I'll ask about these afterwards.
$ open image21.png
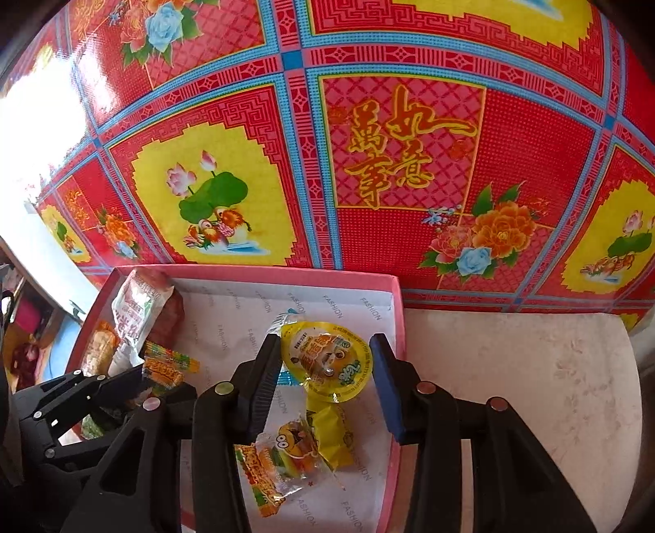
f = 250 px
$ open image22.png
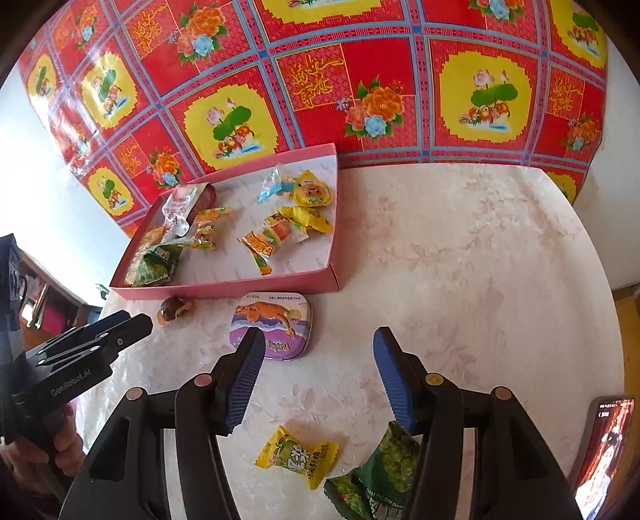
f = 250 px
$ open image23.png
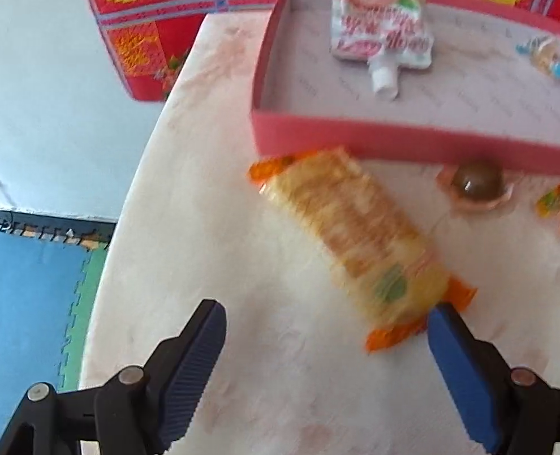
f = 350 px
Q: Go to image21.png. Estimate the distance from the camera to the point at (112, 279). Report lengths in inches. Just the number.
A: 7.6
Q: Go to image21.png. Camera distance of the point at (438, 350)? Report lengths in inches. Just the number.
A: 5.9
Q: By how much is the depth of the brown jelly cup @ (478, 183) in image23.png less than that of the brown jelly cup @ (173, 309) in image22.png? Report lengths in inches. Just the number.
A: 1.8
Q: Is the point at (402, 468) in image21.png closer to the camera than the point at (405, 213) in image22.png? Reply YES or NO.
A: YES
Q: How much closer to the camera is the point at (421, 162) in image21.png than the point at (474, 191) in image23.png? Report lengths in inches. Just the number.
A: 2.1
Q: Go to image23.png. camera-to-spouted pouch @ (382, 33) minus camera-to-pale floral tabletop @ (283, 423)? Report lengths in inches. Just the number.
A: 2.7
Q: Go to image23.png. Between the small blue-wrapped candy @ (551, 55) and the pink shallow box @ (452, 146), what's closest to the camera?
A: pink shallow box
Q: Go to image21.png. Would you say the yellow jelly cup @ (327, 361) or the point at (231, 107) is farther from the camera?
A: yellow jelly cup @ (327, 361)
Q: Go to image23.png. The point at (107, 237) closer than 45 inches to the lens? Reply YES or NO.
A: YES
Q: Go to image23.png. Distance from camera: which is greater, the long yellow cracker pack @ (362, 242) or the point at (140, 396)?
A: long yellow cracker pack @ (362, 242)
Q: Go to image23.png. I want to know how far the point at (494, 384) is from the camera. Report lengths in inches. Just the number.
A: 2.5
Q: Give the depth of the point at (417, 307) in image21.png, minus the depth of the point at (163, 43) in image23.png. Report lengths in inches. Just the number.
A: -5.2
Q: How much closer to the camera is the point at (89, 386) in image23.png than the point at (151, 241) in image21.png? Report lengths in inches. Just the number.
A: 1.7
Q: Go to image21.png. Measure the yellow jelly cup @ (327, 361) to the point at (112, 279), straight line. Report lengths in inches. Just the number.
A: 9.6
